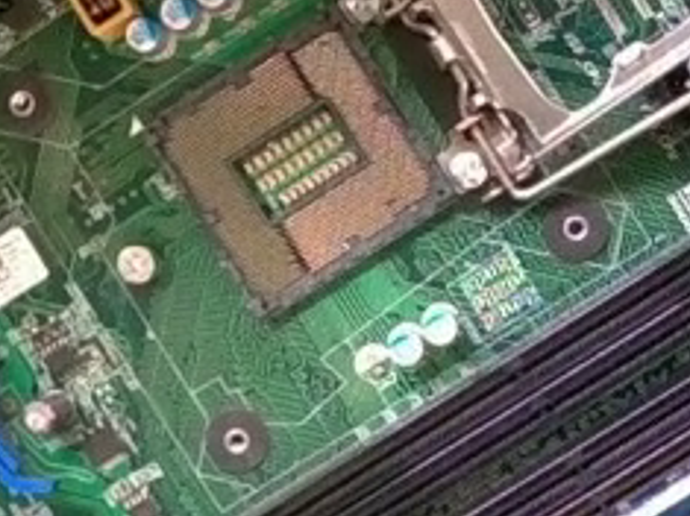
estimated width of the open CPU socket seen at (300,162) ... 0.04 m
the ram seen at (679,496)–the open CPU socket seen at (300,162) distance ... 0.09 m
